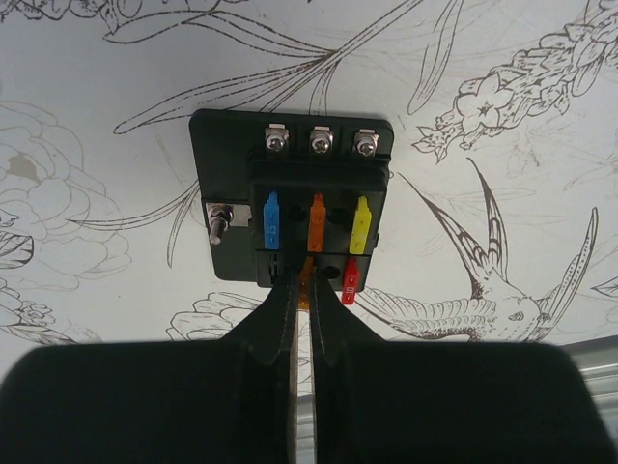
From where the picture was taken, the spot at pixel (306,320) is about 9.4 cm away.
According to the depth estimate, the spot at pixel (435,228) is 16.4 cm from the camera.
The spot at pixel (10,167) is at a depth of 14.8 cm.
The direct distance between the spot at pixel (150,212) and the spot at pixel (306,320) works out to 10.0 cm.
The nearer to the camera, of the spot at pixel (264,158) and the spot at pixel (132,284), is the spot at pixel (264,158).
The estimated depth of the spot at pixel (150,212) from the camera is 16.2 cm.
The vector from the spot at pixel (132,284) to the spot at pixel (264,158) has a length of 11.2 cm.
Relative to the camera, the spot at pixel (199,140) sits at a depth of 13.4 cm.
